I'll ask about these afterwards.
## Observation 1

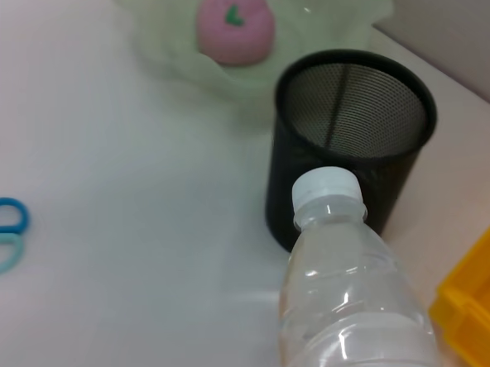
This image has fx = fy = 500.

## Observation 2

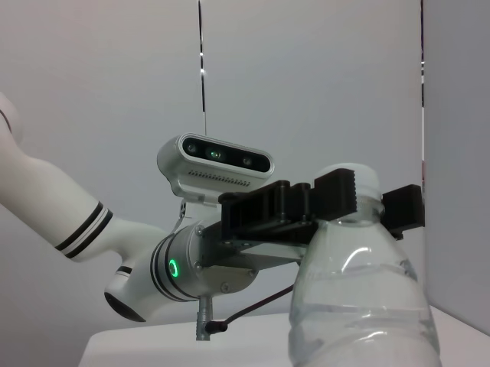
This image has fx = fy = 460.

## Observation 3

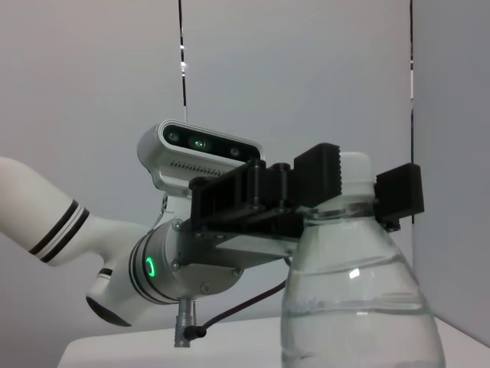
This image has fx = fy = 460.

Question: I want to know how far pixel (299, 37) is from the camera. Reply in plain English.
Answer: I'd say 79 centimeters.

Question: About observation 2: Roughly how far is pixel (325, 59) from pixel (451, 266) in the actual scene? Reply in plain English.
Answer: About 41 centimeters apart.

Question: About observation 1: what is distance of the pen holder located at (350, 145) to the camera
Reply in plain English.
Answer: Depth: 33 centimeters.

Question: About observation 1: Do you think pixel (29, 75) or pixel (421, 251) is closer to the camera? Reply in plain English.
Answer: pixel (421, 251)

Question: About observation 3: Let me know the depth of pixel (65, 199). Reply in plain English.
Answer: Approximately 41 centimeters.

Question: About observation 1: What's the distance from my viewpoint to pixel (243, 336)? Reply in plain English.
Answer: Maybe 28 centimeters.

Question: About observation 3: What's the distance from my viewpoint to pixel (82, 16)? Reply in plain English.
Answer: Somewhere near 74 centimeters.

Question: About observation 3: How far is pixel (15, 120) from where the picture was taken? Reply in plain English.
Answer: Its depth is about 74 centimeters.

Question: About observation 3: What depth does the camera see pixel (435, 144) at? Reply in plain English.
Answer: Around 78 centimeters.

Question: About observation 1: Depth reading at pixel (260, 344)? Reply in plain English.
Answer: About 28 centimeters.

